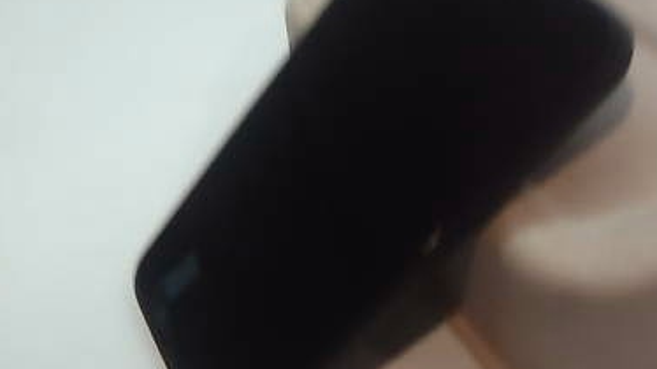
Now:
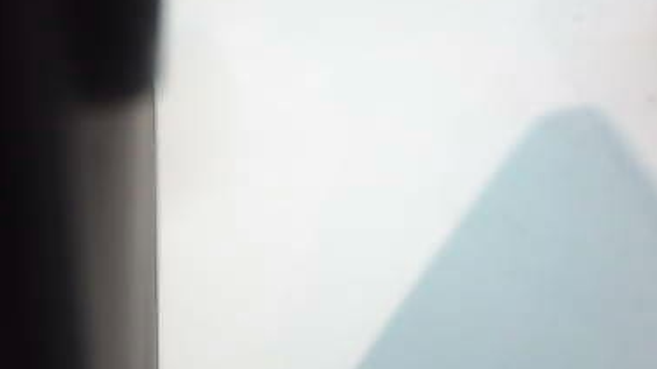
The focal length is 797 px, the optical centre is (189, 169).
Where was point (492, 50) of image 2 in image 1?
[174, 111]
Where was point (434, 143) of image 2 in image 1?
[143, 183]
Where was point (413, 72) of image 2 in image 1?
[122, 135]
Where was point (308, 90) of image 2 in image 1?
[46, 160]
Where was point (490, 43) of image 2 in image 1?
[172, 107]
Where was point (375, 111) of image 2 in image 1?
[98, 168]
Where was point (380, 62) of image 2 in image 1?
[98, 131]
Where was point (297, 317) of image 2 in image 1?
[57, 334]
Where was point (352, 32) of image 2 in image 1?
[74, 112]
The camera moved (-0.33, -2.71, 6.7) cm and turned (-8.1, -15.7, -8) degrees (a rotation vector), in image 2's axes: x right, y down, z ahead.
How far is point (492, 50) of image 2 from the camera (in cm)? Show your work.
Match in image 1: (174, 111)
Lens distortion: small
Without the rotation = (174, 111) rotated by (8.1, 15.7, 8) degrees = (416, 6)
Shift in x = 416 - 492 = -76 px
Pixels from centre = 416 - 189 = 227 px
Depth = (focal length * move right - pixels from centre * move ahead) / shift = (797 * (-0.33) - 227 * 6.7) / (-76) = (-263.01 - 1520.9) / (-76) = -1783.91 / (-76) = 23.5 cm
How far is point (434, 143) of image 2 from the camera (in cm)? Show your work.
Match in image 1: (143, 183)
Lens distortion: small
Without the rotation = (143, 183) rotated by (8.1, 15.7, 8) degrees = (371, 77)
Shift in y = 77 - 143 = -66 px
Pixels from centre = 77 - 169 = -92 px
Depth = (focal length * move down - pixels from centre * move ahead) / shift = (797 * (-2.71) - (-92) * 6.7) / (-66) = (-2159.87 - (-616.4)) / (-66) = -1543.47 / (-66) = 23.4 cm
